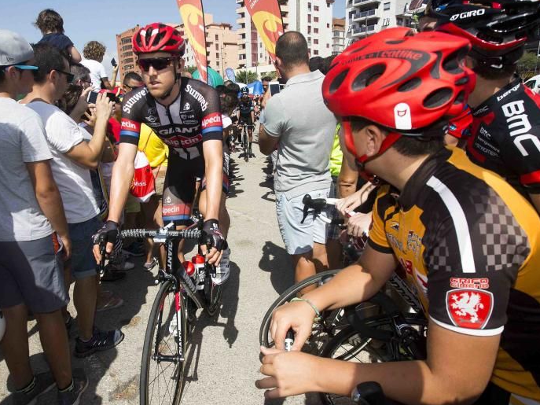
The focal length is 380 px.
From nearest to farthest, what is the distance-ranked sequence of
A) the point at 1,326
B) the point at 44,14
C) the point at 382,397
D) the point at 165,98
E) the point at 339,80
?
the point at 382,397, the point at 339,80, the point at 1,326, the point at 165,98, the point at 44,14

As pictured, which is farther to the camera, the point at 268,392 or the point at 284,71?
the point at 284,71

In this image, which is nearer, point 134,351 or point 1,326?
point 1,326

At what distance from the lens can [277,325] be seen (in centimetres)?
153

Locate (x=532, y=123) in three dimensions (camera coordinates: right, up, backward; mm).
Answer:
(1176, 356, -1820)

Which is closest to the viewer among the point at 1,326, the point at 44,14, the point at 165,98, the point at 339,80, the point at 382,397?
the point at 382,397

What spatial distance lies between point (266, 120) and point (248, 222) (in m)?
3.30

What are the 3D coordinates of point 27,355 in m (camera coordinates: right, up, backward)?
(-1.74, -1.09, -2.57)

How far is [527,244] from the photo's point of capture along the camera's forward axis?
1.13 meters

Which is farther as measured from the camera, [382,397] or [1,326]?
[1,326]

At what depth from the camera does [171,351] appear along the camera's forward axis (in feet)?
8.87

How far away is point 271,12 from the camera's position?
369 inches

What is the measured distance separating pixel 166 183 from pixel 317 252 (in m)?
1.59

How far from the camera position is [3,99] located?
2154 millimetres

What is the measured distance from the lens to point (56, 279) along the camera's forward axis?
242 cm

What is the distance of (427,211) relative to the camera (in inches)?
48.1

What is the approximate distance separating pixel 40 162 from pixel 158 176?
2528 mm

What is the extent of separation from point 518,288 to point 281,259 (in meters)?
3.96

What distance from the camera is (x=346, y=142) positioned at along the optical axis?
140 cm

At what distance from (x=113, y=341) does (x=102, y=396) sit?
1.94ft

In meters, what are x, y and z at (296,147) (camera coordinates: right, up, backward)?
(0.22, 0.48, -3.34)

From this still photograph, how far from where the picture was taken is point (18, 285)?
2339 mm

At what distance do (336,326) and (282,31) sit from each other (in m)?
7.97
